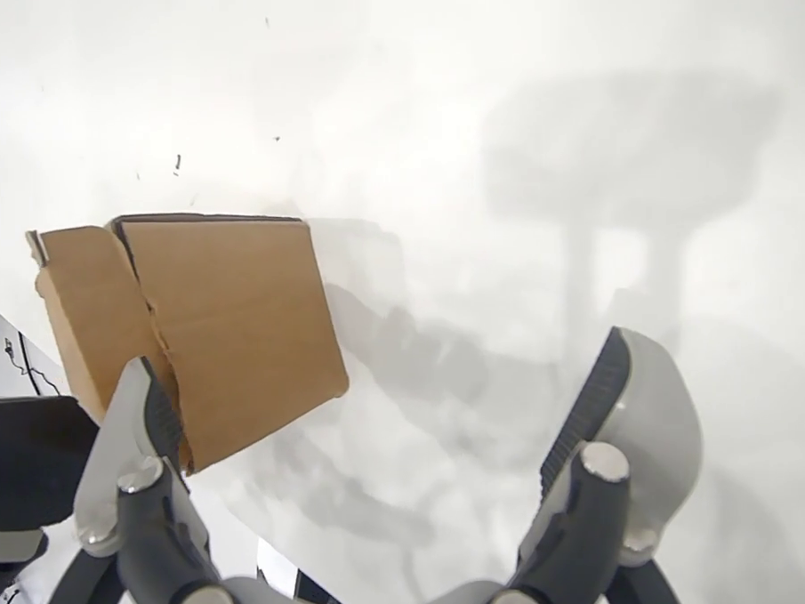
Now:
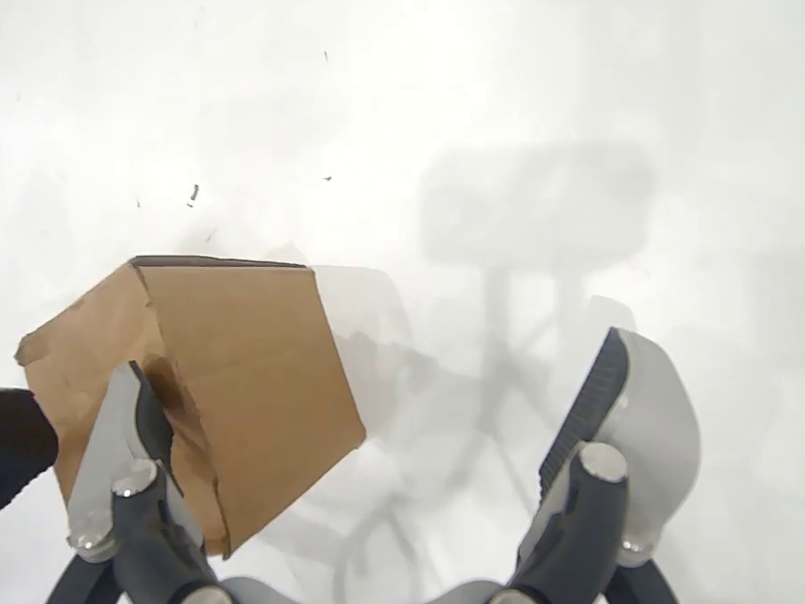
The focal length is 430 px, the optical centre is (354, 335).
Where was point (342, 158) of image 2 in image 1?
[289, 118]
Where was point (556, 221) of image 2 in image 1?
[464, 159]
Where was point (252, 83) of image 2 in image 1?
[215, 55]
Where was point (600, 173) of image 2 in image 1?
[501, 107]
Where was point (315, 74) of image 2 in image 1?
[262, 40]
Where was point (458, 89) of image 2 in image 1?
[376, 40]
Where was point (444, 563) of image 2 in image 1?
[393, 486]
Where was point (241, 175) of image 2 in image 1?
[213, 142]
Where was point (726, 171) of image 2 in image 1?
[616, 92]
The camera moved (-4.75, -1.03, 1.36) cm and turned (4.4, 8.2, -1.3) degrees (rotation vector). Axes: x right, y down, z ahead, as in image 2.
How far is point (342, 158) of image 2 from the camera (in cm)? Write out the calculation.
In image 1: (289, 118)
Lens distortion: small
Without the rotation = (289, 118) rotated by (-4.4, -8.2, 1.3) degrees = (232, 150)
Shift in x = 232 - 342 = -110 px
Pixels from centre = 232 - 354 = -122 px
Depth = (focal length · move right - pixels from centre · move ahead) / shift = (430 · (-4.75) - (-122) · 1.36) / (-110) = (-2042.5 - (-165.92)) / (-110) = -1876.58 / (-110) = 17.1 cm
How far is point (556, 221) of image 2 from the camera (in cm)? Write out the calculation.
In image 1: (464, 159)
Lens distortion: small
Without the rotation = (464, 159) rotated by (-4.4, -8.2, 1.3) degrees = (402, 202)
Shift in x = 402 - 556 = -154 px
Pixels from centre = 402 - 354 = 48 px
Depth = (focal length · move right - pixels from centre · move ahead) / shift = (430 · (-4.75) - 48 · 1.36) / (-154) = (-2042.5 - 65.28) / (-154) = -2107.78 / (-154) = 13.7 cm
